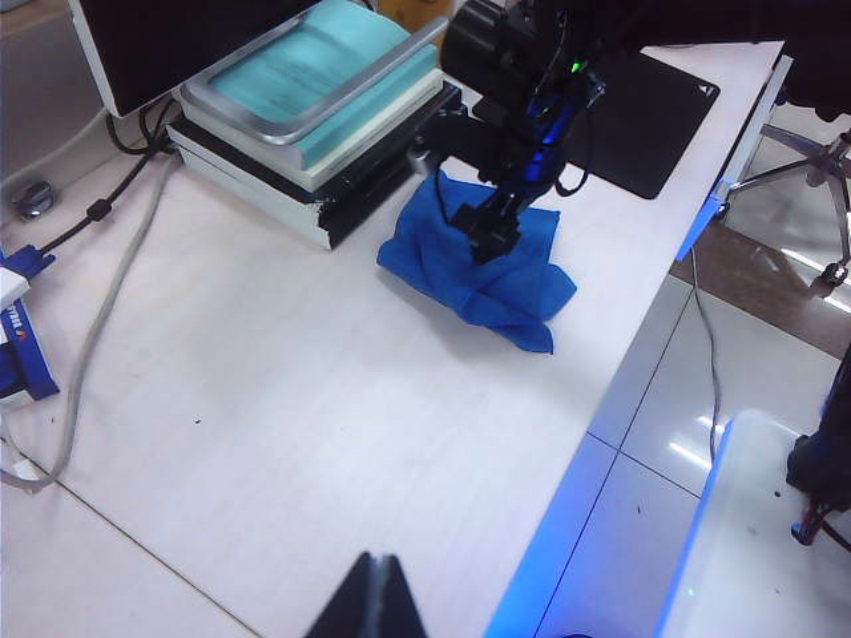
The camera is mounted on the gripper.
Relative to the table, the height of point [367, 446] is 0 millimeters.
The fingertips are 401 millimeters off the table.
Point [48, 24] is 176 millimeters above the table.
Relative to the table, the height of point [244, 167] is 48 millimeters.
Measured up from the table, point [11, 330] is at 24 millimeters.
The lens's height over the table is 501 millimeters.
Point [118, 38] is 237 millimeters above the table.
